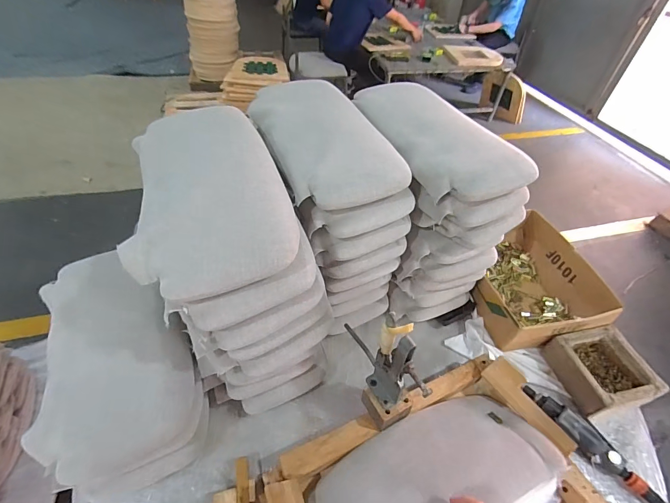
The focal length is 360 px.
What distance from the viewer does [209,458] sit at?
67.6 cm

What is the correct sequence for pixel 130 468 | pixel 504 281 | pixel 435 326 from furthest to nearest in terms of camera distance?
pixel 504 281
pixel 435 326
pixel 130 468

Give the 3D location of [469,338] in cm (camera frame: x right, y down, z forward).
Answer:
(32.8, 21.2, 86.4)

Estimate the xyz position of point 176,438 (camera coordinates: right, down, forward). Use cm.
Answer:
(-25.7, 30.4, 57.7)

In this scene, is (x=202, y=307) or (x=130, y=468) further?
(x=130, y=468)

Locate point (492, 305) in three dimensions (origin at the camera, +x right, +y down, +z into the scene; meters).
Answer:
(0.388, 0.134, 0.877)

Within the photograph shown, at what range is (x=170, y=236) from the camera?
48.4 cm

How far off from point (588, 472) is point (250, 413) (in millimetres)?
667

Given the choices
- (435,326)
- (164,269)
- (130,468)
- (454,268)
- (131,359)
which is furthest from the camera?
(435,326)

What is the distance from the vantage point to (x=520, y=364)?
2.714 feet

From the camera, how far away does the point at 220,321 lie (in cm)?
48.3

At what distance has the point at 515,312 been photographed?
94.0 cm

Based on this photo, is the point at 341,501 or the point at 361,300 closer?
the point at 341,501

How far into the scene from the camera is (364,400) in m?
0.68

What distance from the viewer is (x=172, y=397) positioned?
0.59 meters

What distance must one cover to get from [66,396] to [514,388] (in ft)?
2.62

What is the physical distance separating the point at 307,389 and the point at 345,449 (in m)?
0.15

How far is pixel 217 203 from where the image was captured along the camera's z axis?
0.53 meters

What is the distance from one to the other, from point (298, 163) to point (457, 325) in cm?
58.0

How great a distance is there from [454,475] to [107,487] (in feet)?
1.79

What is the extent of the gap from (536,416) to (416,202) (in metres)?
0.47

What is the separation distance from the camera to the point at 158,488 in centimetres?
62.9

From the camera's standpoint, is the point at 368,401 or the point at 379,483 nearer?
the point at 379,483
